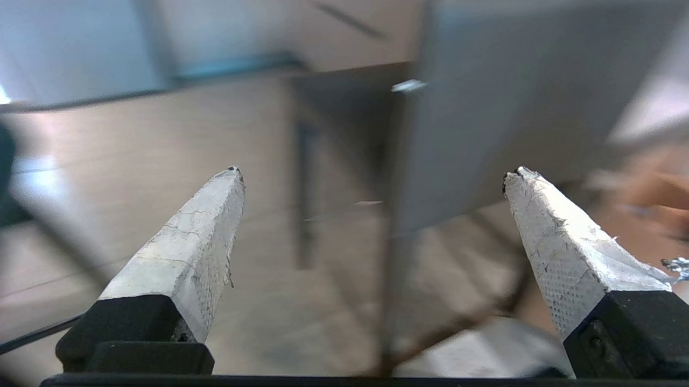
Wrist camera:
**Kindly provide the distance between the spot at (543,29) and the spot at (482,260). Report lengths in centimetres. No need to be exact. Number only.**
87

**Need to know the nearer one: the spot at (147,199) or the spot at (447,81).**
spot at (447,81)

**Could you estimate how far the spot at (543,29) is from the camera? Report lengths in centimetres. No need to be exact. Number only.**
30

